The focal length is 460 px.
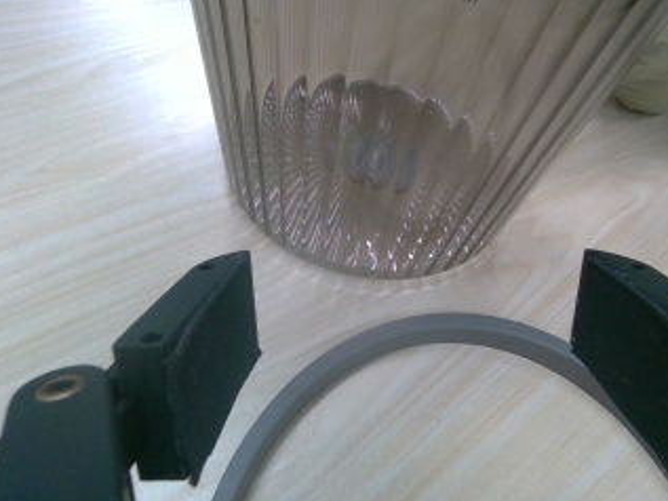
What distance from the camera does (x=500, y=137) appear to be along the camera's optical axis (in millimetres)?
148

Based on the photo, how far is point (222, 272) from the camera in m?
0.091

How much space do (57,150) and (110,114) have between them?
0.037m

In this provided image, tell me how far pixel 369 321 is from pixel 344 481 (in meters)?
0.071

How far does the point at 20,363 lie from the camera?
0.191m

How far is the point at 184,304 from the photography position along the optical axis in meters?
0.079

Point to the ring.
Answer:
[399,339]

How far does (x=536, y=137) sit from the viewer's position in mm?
153

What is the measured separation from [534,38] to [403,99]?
0.126 ft

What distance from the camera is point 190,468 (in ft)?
0.240

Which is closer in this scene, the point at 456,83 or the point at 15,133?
the point at 456,83

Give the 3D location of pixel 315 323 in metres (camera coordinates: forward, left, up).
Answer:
(0.214, 0.008, -0.034)

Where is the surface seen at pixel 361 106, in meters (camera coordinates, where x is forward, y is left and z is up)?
(0.139, -0.008, 0.044)

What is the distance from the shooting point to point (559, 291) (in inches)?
9.48

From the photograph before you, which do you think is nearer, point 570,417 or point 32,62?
point 570,417

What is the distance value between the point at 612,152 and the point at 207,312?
13.23 inches

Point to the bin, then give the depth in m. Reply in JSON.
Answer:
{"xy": [399, 133], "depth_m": 0.145}

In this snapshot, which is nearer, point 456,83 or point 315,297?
point 456,83

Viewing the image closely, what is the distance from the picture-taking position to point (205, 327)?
0.257 feet
